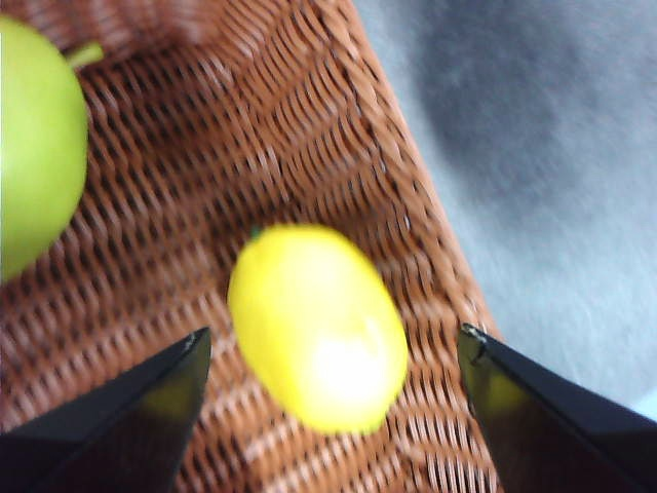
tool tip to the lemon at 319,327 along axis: 0.7 in
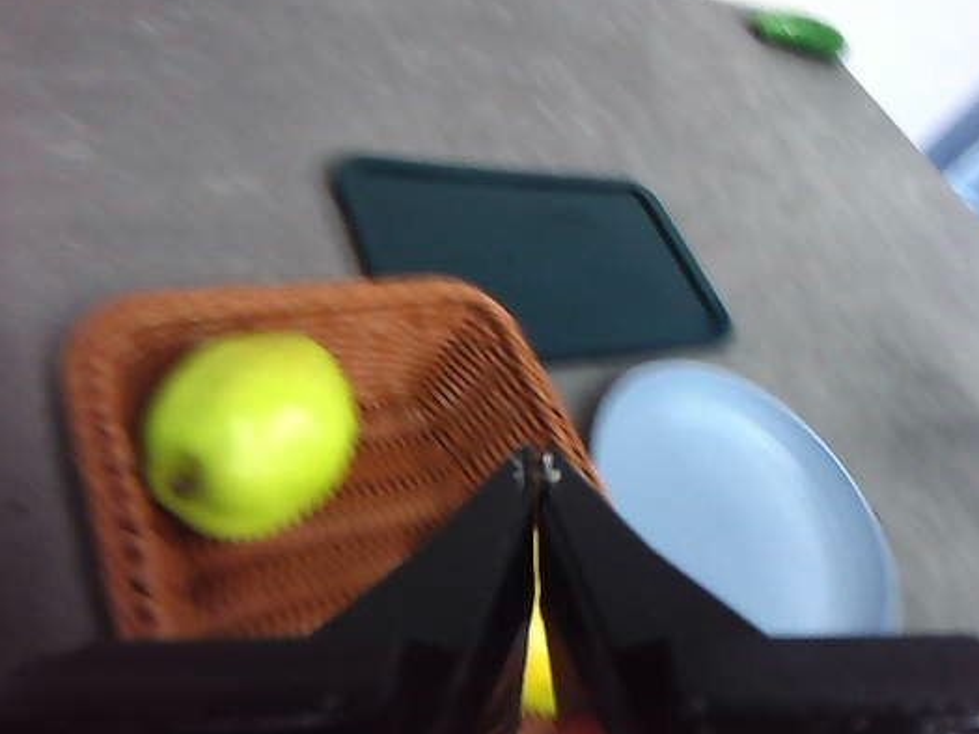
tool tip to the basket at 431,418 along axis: 10.1 in
